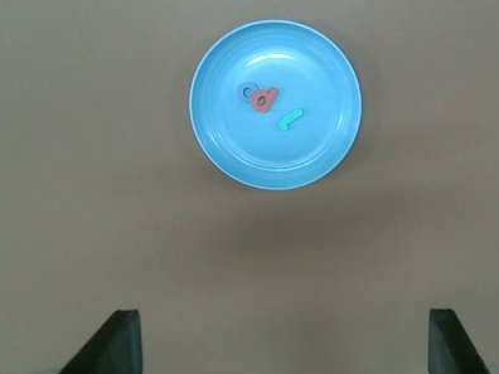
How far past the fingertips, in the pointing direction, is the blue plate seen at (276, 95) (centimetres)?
Around 42.4 cm
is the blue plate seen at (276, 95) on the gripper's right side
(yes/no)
No
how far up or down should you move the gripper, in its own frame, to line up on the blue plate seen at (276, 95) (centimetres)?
Up: 7.3 cm
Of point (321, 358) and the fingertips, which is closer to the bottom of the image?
Point (321, 358)
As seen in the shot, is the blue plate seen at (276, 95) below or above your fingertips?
Above
